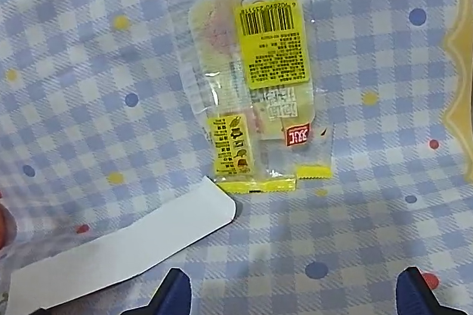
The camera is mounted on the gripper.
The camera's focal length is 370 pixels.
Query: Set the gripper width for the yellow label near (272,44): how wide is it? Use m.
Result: Approximately 0.048 m.
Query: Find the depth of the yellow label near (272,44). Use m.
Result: Its depth is about 0.261 m.
